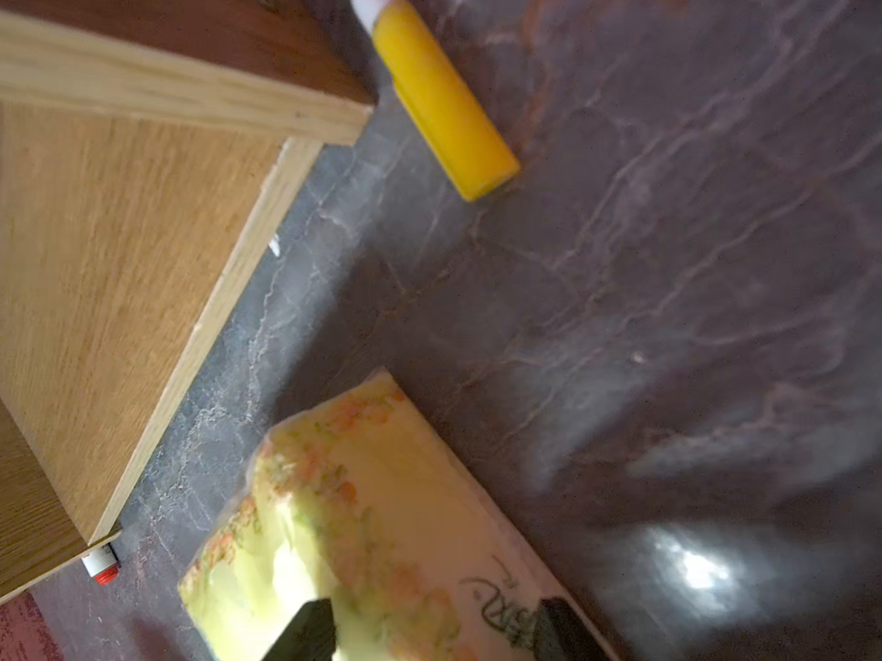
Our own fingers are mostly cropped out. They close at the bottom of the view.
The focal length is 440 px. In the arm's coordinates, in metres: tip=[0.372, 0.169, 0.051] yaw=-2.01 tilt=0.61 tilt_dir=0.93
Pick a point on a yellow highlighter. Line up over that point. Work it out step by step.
Yellow highlighter: at (440, 107)
Where the gripper would land: (430, 628)
Error right in the picture ≈ -0.016 m (measured in the arm's xy plane; from this camera angle, the point appears right of the landing spot)
Error up in the picture ≈ 0.097 m
Picture right, in the arm's axes = (cos(yaw), sin(yaw)) = (cos(-2.01), sin(-2.01)) = (-0.425, -0.905)
Picture up, in the arm's axes = (-sin(yaw), cos(yaw)) = (0.905, -0.425)
Move = error right · picture right + error up · picture up = -0.016 · (-0.425, -0.905) + 0.097 · (0.905, -0.425) = (0.095, -0.027) m
Target = tip + move = (0.372, 0.169) + (0.095, -0.027) = (0.467, 0.142) m
Distance to move = √(0.095² + (-0.027)²) = 0.099 m
Lined up already (within 0.02 m)? 0.099 ≥ 0.02, so no
